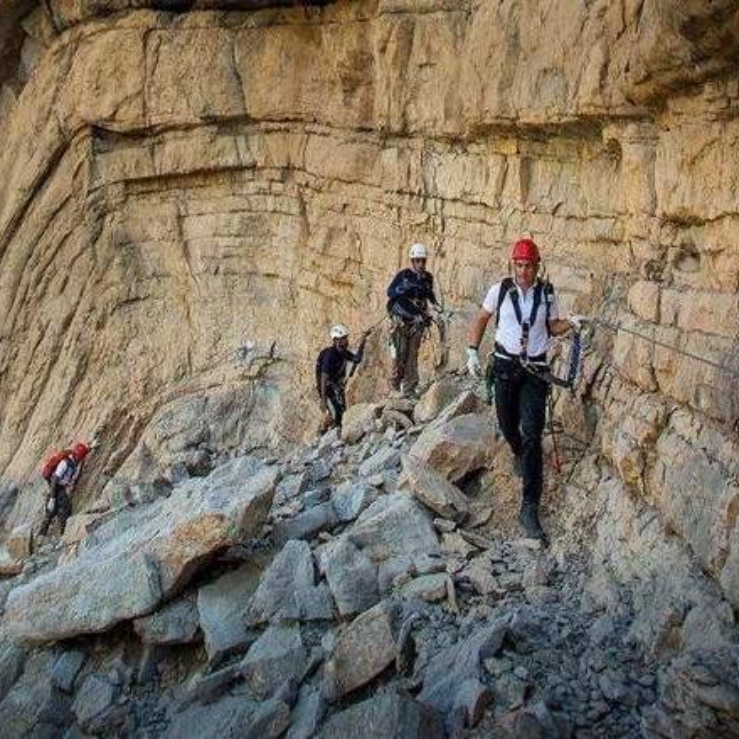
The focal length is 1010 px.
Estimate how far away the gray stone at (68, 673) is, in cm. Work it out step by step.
Edge pixels: (76, 648), (59, 690)
Physical size ≈ 34.9 cm
Apparent size = √((76 - 59)² + (690 - 648)²) = 45 px
Distance = focal length · physical size / apparent size = 1010 · 34.9 / 45 = 783.3 cm
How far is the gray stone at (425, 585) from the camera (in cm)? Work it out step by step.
Edge pixels: (402, 587), (448, 587)
Physical size ≈ 31.0 cm
Apparent size = 448 - 402 = 46 px
Distance = focal length · physical size / apparent size = 1010 · 31.0 / 46 = 680.7 cm
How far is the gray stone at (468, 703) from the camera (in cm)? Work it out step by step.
Edge pixels: (480, 680), (457, 725)
Physical size ≈ 26.1 cm
Apparent size = √((480 - 457)² + (725 - 680)²) = 51 px
Distance = focal length · physical size / apparent size = 1010 · 26.1 / 51 = 516.9 cm
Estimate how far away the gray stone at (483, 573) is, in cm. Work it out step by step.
Edge pixels: (468, 561), (502, 590)
Physical size ≈ 29.8 cm
Apparent size = √((502 - 468)² + (590 - 561)²) = 45 px
Distance = focal length · physical size / apparent size = 1010 · 29.8 / 45 = 668.8 cm
